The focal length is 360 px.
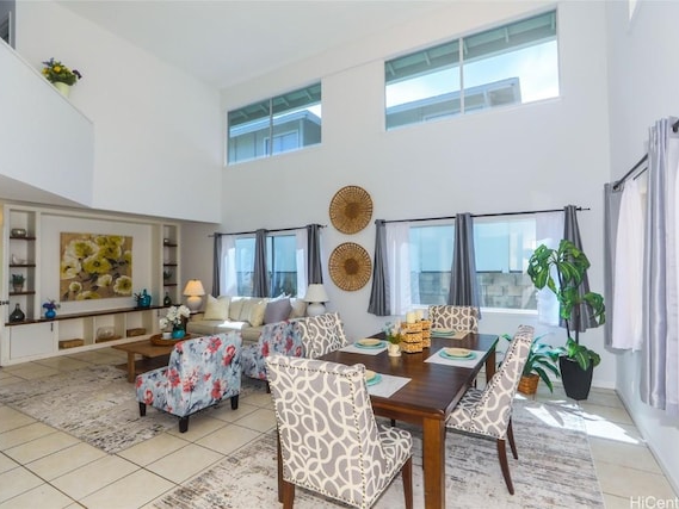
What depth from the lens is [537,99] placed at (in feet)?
14.8

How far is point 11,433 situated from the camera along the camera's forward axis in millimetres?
3210

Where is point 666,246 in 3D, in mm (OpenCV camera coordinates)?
(1576, -40, 1716)

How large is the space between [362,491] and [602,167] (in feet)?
14.2

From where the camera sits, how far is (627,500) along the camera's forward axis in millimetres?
2135

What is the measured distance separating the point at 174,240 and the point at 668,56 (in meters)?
8.08

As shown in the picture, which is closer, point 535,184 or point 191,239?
point 535,184

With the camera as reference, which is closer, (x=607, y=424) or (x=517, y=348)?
(x=517, y=348)

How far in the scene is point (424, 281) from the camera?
525cm

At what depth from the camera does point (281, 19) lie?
5.35 meters

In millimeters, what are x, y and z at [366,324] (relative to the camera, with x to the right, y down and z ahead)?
(431, 1088, 5590)

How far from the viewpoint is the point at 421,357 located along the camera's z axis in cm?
260

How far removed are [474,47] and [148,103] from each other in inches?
207

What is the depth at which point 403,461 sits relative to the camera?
6.32 feet

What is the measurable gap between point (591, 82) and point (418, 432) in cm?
431

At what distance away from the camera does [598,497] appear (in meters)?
2.16

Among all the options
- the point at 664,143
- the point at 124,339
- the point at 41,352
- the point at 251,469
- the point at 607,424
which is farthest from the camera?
the point at 124,339

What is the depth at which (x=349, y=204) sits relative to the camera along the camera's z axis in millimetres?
5764

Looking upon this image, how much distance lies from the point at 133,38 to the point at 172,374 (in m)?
5.58

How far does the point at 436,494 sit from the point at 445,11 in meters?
5.76

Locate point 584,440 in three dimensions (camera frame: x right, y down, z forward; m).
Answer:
(1.95, 1.48, 2.85)

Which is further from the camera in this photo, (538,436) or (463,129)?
(463,129)

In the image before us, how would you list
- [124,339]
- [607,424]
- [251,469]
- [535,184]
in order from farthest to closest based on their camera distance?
[124,339] → [535,184] → [607,424] → [251,469]
